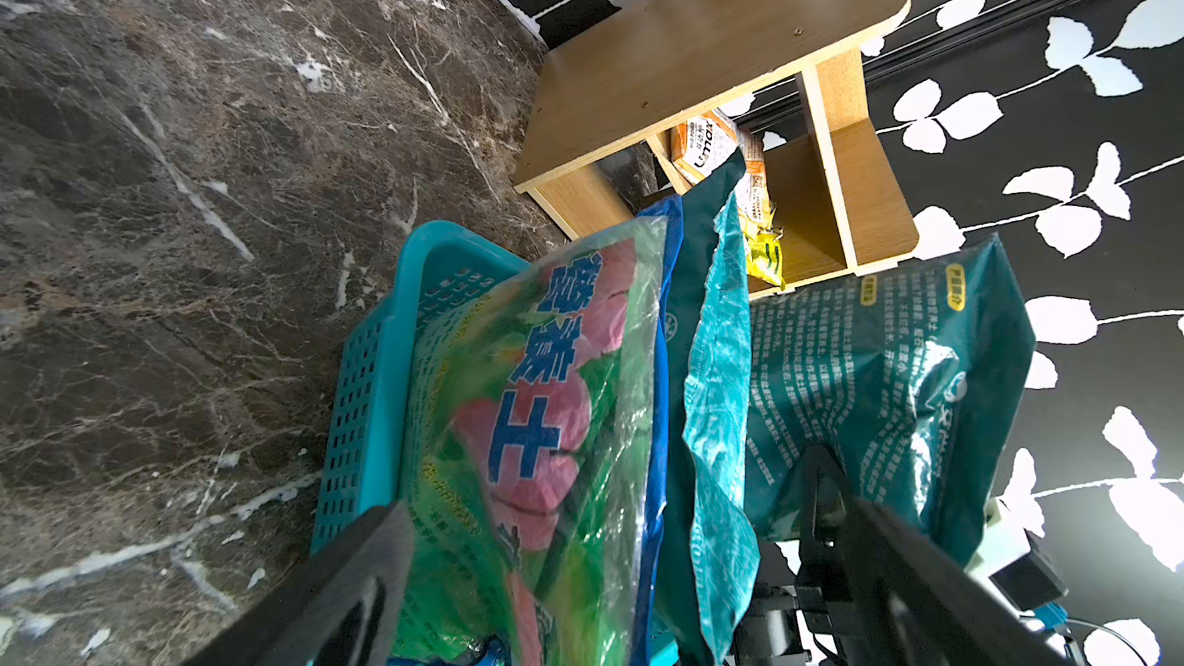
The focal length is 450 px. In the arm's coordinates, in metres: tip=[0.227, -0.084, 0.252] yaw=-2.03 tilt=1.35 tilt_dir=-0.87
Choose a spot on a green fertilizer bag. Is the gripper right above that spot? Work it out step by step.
Green fertilizer bag: pixel (892, 358)
Where the gripper would land: (134, 576)
Offset right in the image: about 0.206 m
Offset up in the image: about 0.107 m
Image right, in the arm's axes = (cos(yaw), sin(yaw)) = (cos(-2.03), sin(-2.03)) = (-0.443, -0.896)
Image up, in the arm's axes = (-sin(yaw), cos(yaw)) = (0.896, -0.443)
Move = offset right * image right + offset up * image up = 0.206 * (-0.443, -0.896) + 0.107 * (0.896, -0.443) = (0.005, -0.232) m
New position = tip + move = (0.227, -0.084) + (0.005, -0.232) = (0.232, -0.316) m
Length of the move = sqrt(0.005^2 + (-0.232)^2) = 0.232 m
Lined up (within 0.02 m)? 0.232 >= 0.02, so no
